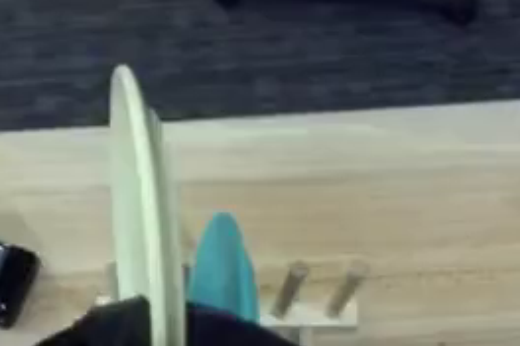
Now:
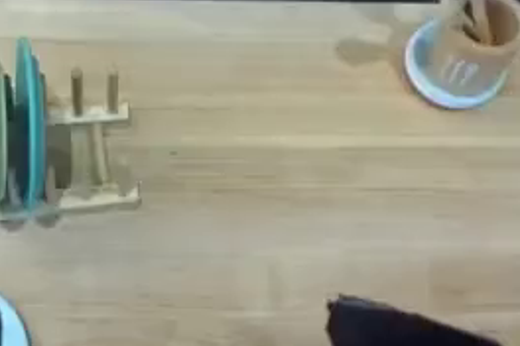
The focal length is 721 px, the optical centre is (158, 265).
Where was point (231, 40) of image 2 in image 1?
[497, 161]
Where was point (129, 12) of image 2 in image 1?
[339, 131]
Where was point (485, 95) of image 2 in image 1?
out of view
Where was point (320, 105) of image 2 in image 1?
out of view
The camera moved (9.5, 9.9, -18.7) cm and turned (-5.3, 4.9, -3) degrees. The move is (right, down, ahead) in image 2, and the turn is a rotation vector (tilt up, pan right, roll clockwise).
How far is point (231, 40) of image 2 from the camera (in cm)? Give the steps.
Same point in image 1: (497, 161)
Lens distortion: small
Without the rotation = (497, 161) rotated by (5.3, -4.9, 3) degrees = (436, 113)
Parallax in x = 436 − 231 = 205 px
Pixels from centre = 436 − 158 = 278 px
Depth = (focal length × move right − pixels from centre × move ahead) ÷ parallax = (721 × 9.5 − 278 × (-18.7)) ÷ 205 = (6849.5 − (-5198.6)) ÷ 205 = 12048.1 ÷ 205 = 58.8 cm
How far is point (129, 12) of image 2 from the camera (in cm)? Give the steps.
Same point in image 1: (339, 131)
Lens distortion: small
Without the rotation = (339, 131) rotated by (5.3, -4.9, 3) degrees = (286, 72)
Parallax in x = 286 − 129 = 157 px
Pixels from centre = 286 − 158 = 128 px
Depth = (focal length × move right − pixels from centre × move ahead) ÷ parallax = (721 × 9.5 − 128 × (-18.7)) ÷ 157 = (6849.5 − (-2393.6)) ÷ 157 = 9243.1 ÷ 157 = 58.9 cm
